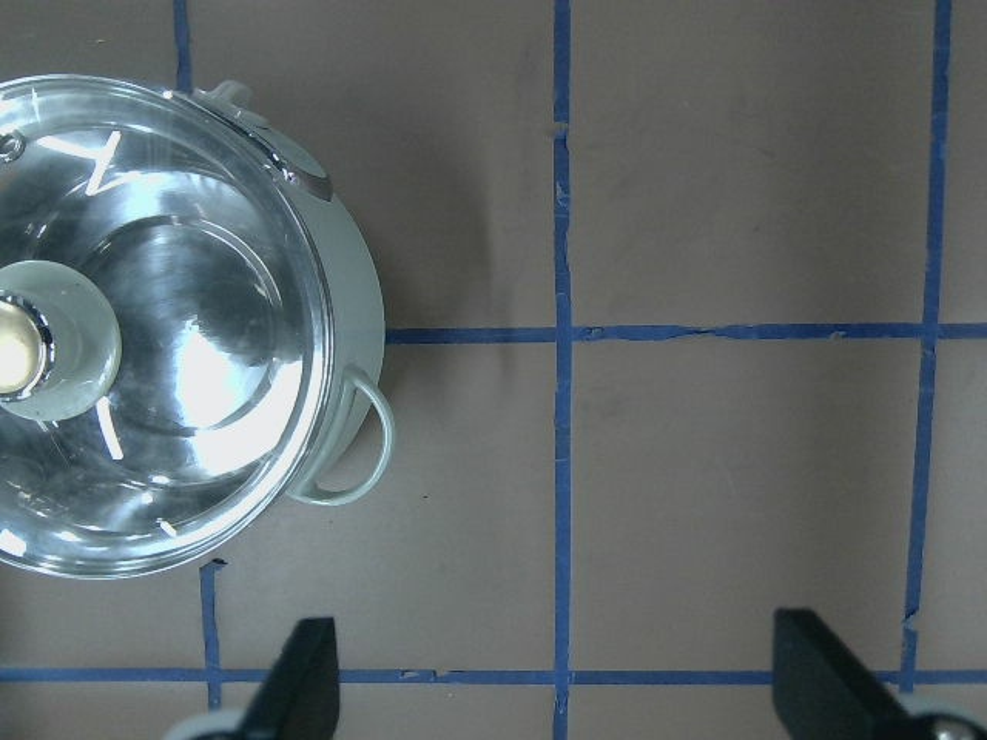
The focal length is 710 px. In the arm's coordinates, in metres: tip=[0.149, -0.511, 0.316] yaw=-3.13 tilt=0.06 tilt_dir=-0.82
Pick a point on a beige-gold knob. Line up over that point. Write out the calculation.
Beige-gold knob: at (22, 346)
Where the gripper would land: (534, 432)
Offset right in the picture: about -0.203 m
Offset up in the picture: about 0.065 m
Picture right, in the arm's axes = (cos(yaw), sin(yaw)) = (cos(-3.13), sin(-3.13)) = (-1.000, -0.012)
Picture up, in the arm's axes = (-sin(yaw), cos(yaw)) = (0.012, -1.000)
Move = offset right * picture right + offset up * picture up = -0.203 * (-1.000, -0.012) + 0.065 * (0.012, -1.000) = (0.204, -0.063) m
Goal = tip + move = (0.149, -0.511) + (0.204, -0.063) = (0.353, -0.574) m
Distance to move = sqrt(0.204^2 + (-0.063)^2) = 0.214 m
Already lined up (within 0.02 m)? 0.214 >= 0.02, so no
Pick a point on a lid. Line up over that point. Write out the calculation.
Lid: at (162, 293)
Where the gripper would land: (534, 432)
Offset right in the picture: about -0.219 m
Offset up in the picture: about 0.094 m
Picture right, in the arm's axes = (cos(yaw), sin(yaw)) = (cos(-3.13), sin(-3.13)) = (-1.000, -0.012)
Picture up, in the arm's axes = (-sin(yaw), cos(yaw)) = (0.012, -1.000)
Move = offset right * picture right + offset up * picture up = -0.219 * (-1.000, -0.012) + 0.094 * (0.012, -1.000) = (0.220, -0.091) m
Goal = tip + move = (0.149, -0.511) + (0.220, -0.091) = (0.369, -0.602) m
Distance to move = sqrt(0.220^2 + (-0.091)^2) = 0.238 m
Already lined up (within 0.02 m)? 0.238 >= 0.02, so no
